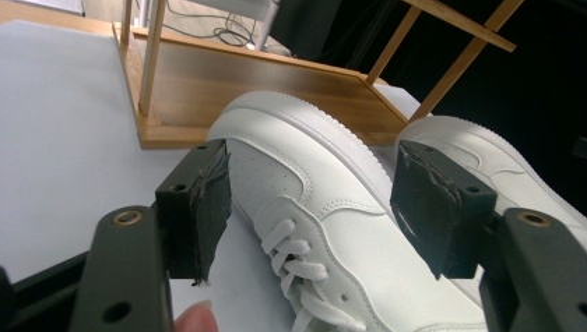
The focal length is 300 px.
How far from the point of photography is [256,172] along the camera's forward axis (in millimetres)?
203

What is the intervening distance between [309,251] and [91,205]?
152mm

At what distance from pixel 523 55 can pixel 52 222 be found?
55.92 inches

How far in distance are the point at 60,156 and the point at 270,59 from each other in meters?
0.36

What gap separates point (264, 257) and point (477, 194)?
18.7cm

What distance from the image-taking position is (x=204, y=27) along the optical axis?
2.19 meters

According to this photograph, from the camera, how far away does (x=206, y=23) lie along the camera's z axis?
225.1cm

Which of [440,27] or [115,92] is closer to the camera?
[115,92]

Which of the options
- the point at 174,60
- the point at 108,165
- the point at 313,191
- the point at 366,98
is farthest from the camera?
the point at 366,98

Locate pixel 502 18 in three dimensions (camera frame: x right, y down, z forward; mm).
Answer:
(305, -215, 439)

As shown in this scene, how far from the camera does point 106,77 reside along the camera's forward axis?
0.31 metres

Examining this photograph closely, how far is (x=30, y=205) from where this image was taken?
0.19 m

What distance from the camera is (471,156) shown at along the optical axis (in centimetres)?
34.4

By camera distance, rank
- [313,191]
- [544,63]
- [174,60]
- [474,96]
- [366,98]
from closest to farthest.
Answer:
[313,191], [174,60], [366,98], [544,63], [474,96]

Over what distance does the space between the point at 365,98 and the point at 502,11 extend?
0.24m

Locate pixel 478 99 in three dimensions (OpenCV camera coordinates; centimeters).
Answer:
(74.7, -26.8, 121.5)

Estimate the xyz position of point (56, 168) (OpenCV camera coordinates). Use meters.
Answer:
(-0.170, 0.002, 0.216)

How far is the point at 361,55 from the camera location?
1813 millimetres

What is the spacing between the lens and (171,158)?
0.878 ft

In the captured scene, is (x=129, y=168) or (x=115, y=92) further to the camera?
(x=115, y=92)

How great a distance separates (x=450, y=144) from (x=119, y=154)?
0.34 m

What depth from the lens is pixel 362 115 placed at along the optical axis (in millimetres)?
506
